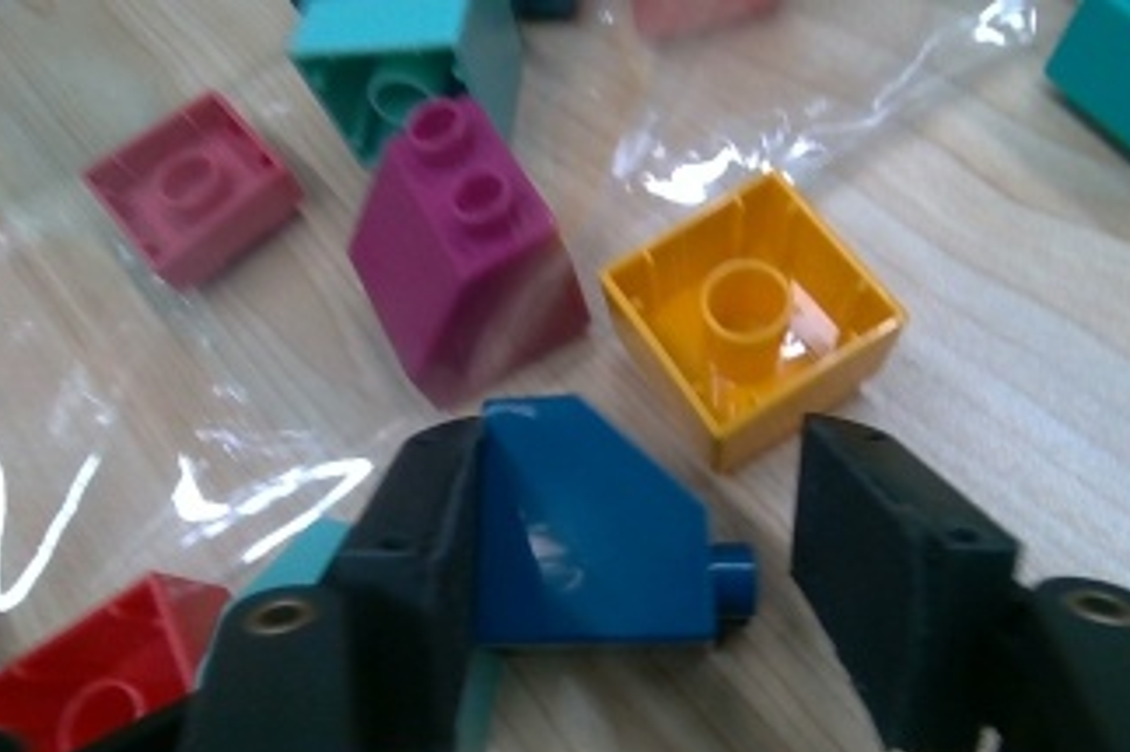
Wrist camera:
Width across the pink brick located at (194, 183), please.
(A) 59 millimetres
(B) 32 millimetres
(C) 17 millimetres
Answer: (B) 32 millimetres
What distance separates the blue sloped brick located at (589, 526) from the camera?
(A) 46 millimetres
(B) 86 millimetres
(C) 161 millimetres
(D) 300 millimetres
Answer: (B) 86 millimetres
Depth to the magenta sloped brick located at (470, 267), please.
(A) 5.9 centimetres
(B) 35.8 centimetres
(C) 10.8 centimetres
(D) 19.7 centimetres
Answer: (C) 10.8 centimetres
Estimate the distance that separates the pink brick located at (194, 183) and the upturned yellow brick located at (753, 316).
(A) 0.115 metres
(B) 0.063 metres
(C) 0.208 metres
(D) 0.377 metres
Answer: (A) 0.115 metres
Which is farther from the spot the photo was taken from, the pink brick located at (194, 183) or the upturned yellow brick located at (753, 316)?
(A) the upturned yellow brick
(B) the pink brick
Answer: (B) the pink brick
